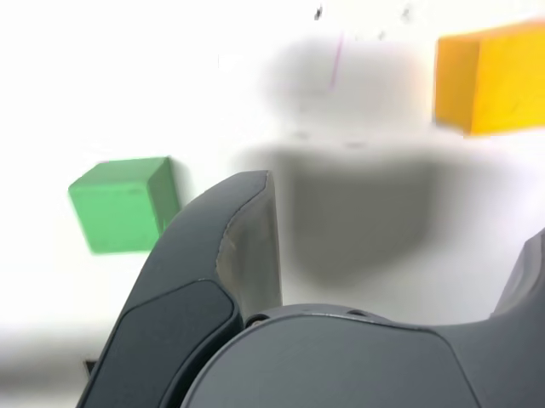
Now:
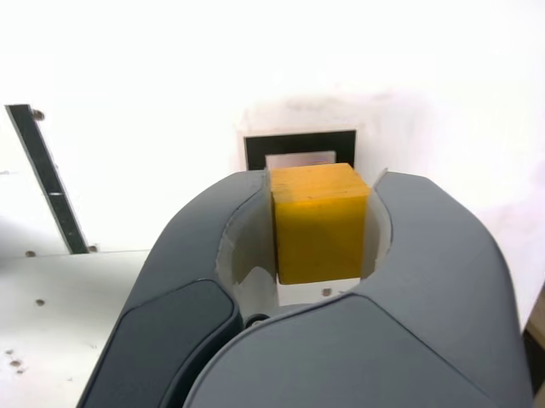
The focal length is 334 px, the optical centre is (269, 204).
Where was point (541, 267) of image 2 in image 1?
out of view
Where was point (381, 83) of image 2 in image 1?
hidden
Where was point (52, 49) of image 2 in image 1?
out of view
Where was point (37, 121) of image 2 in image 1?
out of view
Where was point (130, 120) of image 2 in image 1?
out of view
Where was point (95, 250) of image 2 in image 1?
out of view
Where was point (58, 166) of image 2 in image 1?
out of view
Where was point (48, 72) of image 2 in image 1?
out of view
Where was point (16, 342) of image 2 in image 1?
out of view
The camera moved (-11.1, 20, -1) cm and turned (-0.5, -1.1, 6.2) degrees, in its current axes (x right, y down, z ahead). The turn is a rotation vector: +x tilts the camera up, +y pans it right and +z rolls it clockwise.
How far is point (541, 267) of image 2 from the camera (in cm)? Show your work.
Same point in image 1: out of view, so can't triangulate
Depth ≈ 36.6 cm
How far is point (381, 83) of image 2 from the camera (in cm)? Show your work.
Same point in image 1: hidden, so can't triangulate
Depth ≈ 26.9 cm
